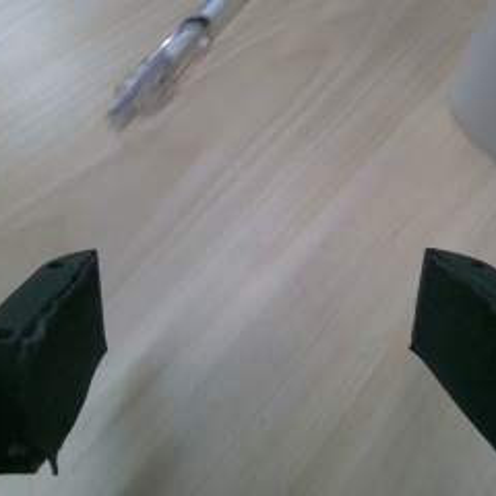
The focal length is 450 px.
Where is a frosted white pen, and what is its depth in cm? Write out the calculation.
Location: (143, 94)
Edge pixels: (161, 43), (187, 67)
Span in the image = √((187 - 161)² + (67 - 43)²) = 35 px
Physical span ≈ 1.5 cm
Distance from the camera = focal length · physical span / span in the image = 450 · 1.5 / 35 = 19.3 cm
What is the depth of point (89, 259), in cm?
9.5
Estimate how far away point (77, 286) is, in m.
0.09
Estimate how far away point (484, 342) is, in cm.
7.7
